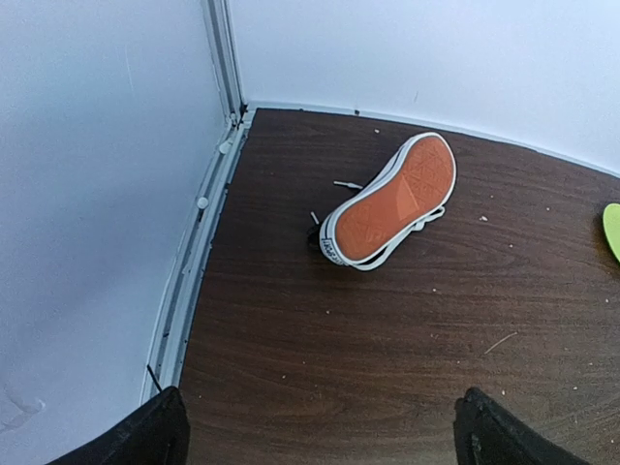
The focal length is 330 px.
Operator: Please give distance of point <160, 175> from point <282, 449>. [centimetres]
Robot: Somewhere around 32.9 cm.
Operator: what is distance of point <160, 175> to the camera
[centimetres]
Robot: 34.5 cm.
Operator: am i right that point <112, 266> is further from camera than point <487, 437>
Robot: Yes.
